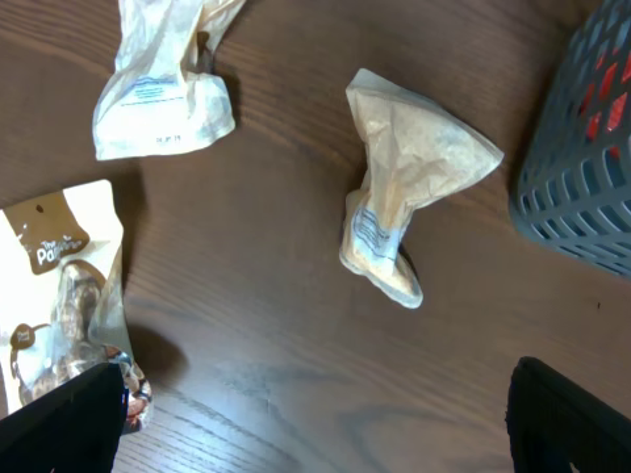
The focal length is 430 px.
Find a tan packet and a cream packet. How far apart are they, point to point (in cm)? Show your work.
Tan packet: pixel (434, 157), depth ≈ 37.3 cm
Cream packet: pixel (162, 112), depth ≈ 36.2 cm
Offset across the image ≈ 23.7 cm
Depth offset = 37.3 − 36.2 = 1.1 cm
Distance = √(offset across the image² + depth offset²) = √(23.7² + 1.1²) = 23.7 cm
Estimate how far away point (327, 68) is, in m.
0.42
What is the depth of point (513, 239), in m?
0.40
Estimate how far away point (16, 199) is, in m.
0.40
